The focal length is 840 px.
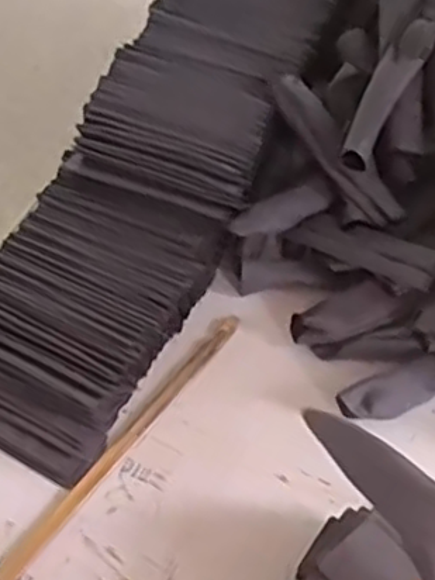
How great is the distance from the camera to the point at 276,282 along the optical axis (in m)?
0.695

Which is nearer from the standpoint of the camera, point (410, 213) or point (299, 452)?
point (299, 452)

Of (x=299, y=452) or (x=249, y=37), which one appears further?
(x=249, y=37)

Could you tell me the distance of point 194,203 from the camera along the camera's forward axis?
0.675 metres

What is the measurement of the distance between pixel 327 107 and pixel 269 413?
265 millimetres

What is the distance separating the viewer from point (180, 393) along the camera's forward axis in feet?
2.129

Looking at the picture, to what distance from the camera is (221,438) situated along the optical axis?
62.9 cm

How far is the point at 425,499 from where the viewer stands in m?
0.365

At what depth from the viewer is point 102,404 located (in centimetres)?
60.6

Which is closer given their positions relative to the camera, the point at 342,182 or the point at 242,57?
the point at 342,182

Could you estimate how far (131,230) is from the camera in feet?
2.221

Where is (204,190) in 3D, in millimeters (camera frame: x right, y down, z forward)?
(-11, -79, 677)

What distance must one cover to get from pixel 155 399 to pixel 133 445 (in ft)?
0.142

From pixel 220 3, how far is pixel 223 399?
1.288ft

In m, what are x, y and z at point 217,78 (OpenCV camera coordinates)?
(-0.001, -0.184, 0.745)

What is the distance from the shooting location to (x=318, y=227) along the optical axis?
688 mm

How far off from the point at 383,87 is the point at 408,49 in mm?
42

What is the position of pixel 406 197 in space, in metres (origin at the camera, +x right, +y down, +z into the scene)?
(0.153, -0.075, 0.708)

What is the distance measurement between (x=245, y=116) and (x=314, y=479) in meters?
0.313

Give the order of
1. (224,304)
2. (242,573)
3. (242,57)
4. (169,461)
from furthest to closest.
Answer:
(242,57) → (224,304) → (169,461) → (242,573)

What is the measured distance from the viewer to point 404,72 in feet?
2.273

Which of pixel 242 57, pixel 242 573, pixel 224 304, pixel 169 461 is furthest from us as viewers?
pixel 242 57

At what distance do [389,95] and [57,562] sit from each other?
0.435 metres
